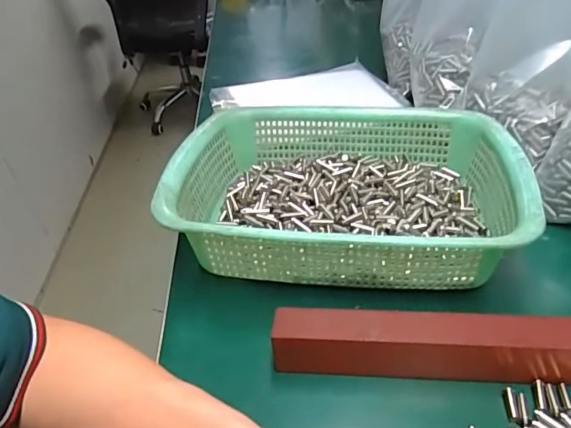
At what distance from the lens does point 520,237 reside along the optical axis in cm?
29.9

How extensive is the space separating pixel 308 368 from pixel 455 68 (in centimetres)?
43.1

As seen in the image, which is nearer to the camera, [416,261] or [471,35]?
[416,261]

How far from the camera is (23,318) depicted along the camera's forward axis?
29.4 centimetres

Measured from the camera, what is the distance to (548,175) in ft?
1.366

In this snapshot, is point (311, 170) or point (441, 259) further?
point (311, 170)

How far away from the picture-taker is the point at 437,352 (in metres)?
0.290

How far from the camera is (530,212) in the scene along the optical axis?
12.57 inches

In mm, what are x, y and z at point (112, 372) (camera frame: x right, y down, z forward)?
(-101, 95, 285)

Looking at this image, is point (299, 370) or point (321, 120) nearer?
point (299, 370)

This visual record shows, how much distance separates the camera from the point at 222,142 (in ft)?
1.607

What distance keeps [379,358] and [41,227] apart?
1.774 meters

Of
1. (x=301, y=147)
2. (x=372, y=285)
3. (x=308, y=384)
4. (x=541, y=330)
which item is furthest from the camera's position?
(x=301, y=147)

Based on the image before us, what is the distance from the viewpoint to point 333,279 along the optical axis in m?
0.367

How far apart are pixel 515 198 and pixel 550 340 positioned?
115 mm

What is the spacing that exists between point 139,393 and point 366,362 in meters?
0.141

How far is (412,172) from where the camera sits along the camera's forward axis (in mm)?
458

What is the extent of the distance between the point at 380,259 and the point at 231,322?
124mm

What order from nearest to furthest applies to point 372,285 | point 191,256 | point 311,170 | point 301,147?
point 372,285 < point 191,256 < point 311,170 < point 301,147

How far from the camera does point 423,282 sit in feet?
1.161

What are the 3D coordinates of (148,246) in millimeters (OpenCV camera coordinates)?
(-546, 134, 1936)

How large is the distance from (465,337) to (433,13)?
0.449 m

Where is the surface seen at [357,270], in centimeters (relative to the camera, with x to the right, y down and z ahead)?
(5.6, 4.4, 35.3)
